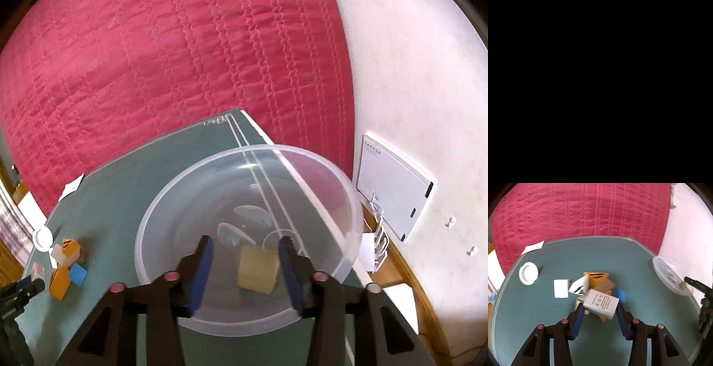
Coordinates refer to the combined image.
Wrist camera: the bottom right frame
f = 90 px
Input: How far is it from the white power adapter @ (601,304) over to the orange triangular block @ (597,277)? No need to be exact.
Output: 0.09 m
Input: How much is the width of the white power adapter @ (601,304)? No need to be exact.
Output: 0.04 m
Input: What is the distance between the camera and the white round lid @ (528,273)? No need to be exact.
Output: 0.19 m
